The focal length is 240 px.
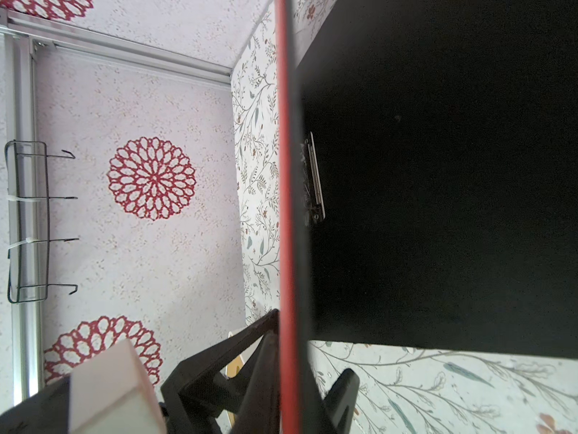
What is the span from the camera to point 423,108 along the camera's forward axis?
16.2cm

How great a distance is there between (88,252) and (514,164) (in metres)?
0.60

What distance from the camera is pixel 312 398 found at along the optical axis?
0.06 m

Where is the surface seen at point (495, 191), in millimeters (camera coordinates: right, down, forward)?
(111, -13, 132)

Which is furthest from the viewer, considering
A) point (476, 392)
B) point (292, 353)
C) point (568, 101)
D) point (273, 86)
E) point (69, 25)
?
point (69, 25)

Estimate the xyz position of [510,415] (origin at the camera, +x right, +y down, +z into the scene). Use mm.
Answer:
(133, 112, 151)

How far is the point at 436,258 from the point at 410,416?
142 mm

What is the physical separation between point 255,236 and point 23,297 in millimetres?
384

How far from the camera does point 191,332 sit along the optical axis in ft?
1.80

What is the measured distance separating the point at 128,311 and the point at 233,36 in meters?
0.57

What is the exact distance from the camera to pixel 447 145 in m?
0.15

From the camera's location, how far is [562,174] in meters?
0.11

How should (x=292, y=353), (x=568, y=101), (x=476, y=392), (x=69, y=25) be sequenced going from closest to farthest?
1. (x=292, y=353)
2. (x=568, y=101)
3. (x=476, y=392)
4. (x=69, y=25)

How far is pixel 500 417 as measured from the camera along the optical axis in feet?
0.51

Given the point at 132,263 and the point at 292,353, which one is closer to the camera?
the point at 292,353

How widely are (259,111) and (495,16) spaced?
34.2cm

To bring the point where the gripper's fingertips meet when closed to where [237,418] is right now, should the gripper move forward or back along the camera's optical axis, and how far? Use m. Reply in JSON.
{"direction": "back", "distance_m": 0.036}

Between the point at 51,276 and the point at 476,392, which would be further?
the point at 51,276

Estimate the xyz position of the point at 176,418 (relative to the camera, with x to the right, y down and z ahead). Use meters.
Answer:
(-0.064, 0.107, 0.138)

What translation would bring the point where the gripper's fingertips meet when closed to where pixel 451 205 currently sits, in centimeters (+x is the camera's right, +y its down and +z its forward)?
(10.2, -5.5, 5.4)

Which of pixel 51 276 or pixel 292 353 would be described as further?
pixel 51 276

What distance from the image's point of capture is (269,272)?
1.394 ft

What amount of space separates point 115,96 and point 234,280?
0.45m

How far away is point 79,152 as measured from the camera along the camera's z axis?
1.487 feet

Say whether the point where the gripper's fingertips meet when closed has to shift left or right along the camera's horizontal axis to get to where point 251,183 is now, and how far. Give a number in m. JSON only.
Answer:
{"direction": "left", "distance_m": 0.071}

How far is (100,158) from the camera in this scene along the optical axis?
470 millimetres

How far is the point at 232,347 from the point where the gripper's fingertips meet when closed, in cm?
8.7
